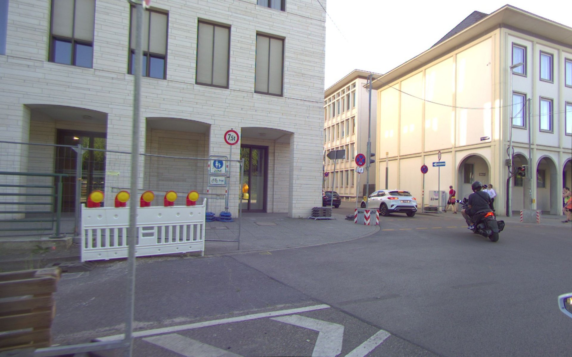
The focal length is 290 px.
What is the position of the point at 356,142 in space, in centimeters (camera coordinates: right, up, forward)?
(835, 456, 3591)

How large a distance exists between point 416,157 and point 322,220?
50.5 feet

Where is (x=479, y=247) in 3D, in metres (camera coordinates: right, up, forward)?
(4.69, -1.58, 7.18)

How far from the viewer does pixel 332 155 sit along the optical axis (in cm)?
1333

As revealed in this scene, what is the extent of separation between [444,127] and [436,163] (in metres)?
3.66

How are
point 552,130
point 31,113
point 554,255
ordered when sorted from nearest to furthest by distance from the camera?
point 554,255 → point 31,113 → point 552,130

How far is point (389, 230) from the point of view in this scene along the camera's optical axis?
31.9ft

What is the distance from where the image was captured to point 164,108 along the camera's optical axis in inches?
438

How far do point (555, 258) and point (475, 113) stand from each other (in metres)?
15.5

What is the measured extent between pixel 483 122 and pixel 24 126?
23.0 meters

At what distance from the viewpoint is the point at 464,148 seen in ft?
64.8

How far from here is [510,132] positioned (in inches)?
715

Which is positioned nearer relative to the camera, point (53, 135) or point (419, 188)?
point (53, 135)

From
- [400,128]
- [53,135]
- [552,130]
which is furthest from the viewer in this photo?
[400,128]

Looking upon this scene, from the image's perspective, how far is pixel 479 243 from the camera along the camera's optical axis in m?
7.71

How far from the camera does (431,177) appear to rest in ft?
73.3

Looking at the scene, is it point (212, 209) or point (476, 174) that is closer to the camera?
point (212, 209)

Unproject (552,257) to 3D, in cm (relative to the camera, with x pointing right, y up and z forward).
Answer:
(566, -158, 629)

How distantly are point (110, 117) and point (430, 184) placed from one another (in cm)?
2104

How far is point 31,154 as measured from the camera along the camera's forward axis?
1189 centimetres

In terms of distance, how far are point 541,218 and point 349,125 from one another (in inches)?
969

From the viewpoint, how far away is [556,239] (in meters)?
8.25

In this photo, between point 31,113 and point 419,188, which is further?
point 419,188
